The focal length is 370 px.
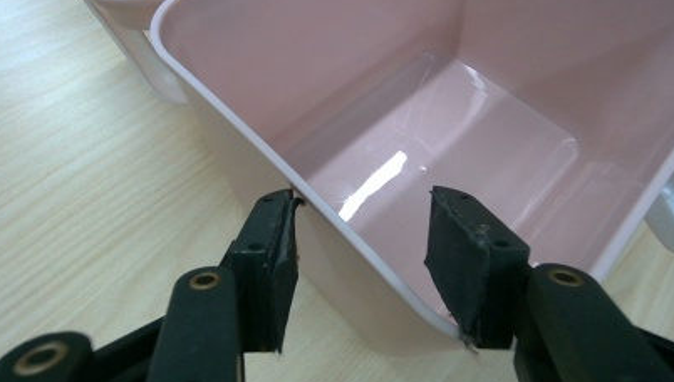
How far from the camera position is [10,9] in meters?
0.32

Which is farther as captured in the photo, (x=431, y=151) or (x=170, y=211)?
(x=431, y=151)

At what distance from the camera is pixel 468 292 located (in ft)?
0.25

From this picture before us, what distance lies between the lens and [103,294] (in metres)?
0.20

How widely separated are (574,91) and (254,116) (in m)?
0.21

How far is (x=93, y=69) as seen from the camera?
0.28 metres

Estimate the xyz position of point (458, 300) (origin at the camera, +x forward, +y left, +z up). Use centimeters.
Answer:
(8.2, -2.7, -2.5)

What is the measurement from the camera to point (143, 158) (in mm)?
246

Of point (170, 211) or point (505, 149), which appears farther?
point (505, 149)

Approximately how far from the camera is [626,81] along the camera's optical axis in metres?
0.21

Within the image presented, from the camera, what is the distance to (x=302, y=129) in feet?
0.81

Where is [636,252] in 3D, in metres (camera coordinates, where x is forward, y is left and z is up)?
(0.221, -0.183, -0.037)

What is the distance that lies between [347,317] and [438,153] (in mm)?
127

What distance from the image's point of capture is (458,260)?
0.269 feet

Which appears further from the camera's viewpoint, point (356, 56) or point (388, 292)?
point (356, 56)

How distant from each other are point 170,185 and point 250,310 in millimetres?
191

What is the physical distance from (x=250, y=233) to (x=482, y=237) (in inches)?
1.89

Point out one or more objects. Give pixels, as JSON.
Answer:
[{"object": "box", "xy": [232, 133]}]
